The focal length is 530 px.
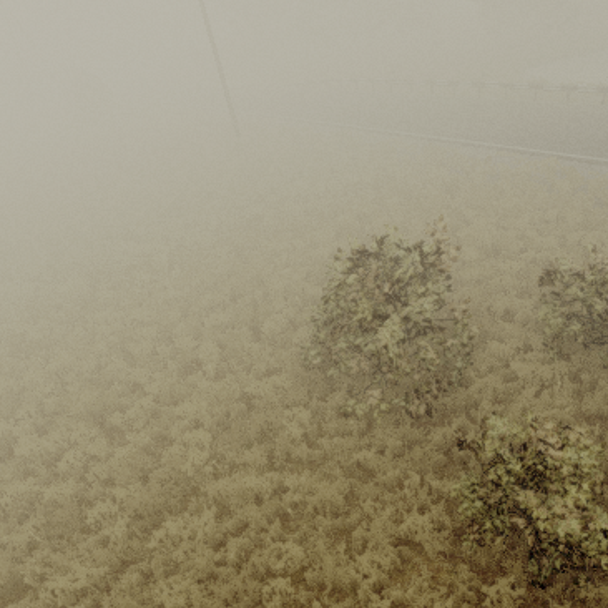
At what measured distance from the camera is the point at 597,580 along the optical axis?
5946 mm

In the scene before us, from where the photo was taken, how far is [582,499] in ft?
19.0

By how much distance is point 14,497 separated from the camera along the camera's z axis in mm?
10541

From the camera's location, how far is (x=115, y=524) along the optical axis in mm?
9093

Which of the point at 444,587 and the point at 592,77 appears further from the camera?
the point at 592,77

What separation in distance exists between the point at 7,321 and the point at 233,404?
990cm

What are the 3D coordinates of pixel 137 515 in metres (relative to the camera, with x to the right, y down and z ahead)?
(-2.97, 3.84, 9.42)

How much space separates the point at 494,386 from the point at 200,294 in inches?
396

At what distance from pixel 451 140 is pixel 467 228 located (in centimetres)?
1134

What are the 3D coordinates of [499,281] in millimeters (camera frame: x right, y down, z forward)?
(4976, -520, 13251)

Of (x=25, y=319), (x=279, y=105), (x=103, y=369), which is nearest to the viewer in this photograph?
(x=103, y=369)

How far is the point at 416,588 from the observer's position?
22.6ft

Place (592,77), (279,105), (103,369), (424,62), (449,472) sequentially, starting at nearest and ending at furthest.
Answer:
(449,472) < (103,369) < (592,77) < (279,105) < (424,62)

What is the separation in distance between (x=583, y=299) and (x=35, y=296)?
1727cm

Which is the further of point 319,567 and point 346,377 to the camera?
point 346,377

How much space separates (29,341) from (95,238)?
7292 mm

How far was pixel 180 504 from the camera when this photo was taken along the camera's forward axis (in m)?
9.38

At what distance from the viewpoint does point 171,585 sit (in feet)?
24.7

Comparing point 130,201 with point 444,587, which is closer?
point 444,587

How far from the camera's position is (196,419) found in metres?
11.6

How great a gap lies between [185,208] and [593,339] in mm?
16917
